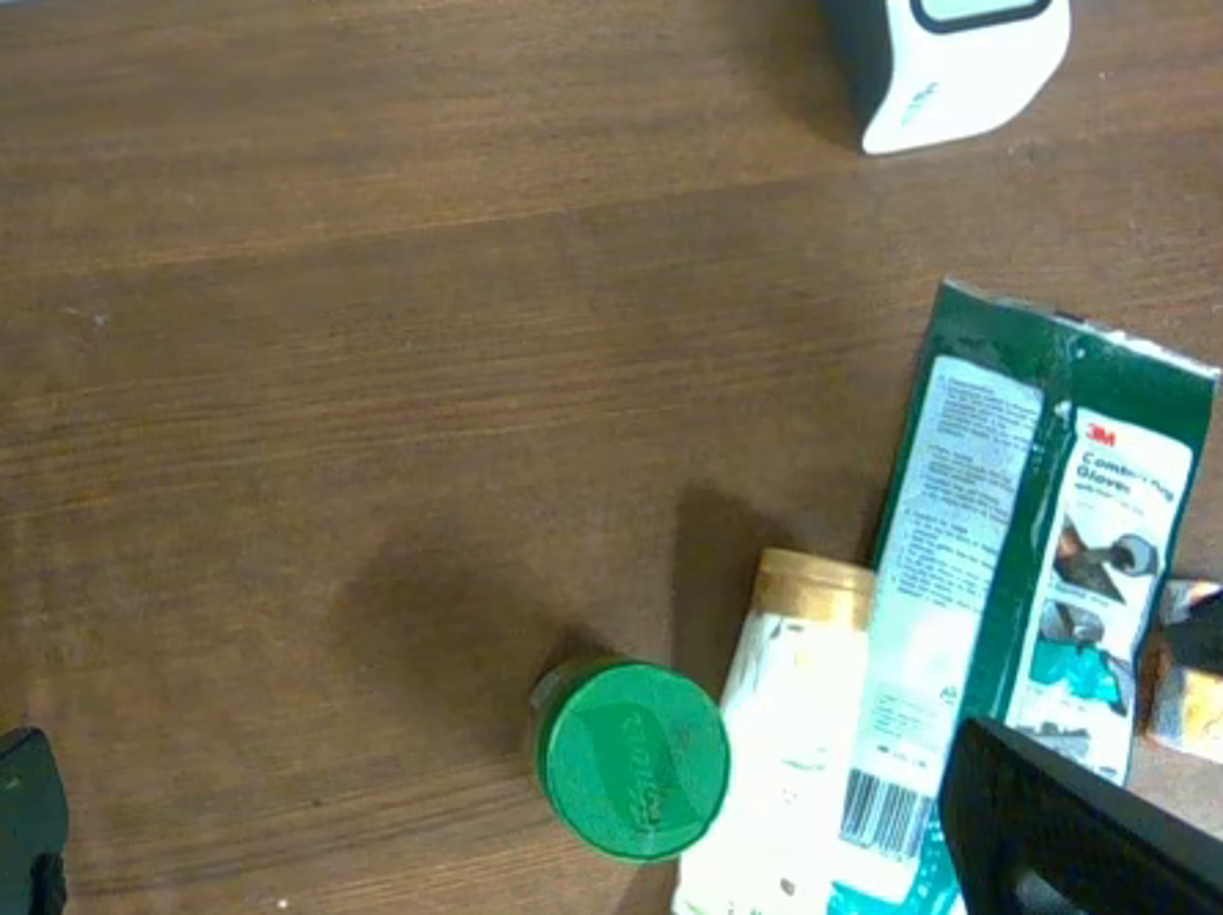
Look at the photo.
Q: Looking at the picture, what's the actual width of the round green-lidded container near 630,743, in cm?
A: It measures about 6.9 centimeters.
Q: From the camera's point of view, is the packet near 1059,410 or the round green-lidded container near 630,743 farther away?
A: The packet is further away.
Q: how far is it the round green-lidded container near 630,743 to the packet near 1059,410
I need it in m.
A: Best guess: 0.276 meters.
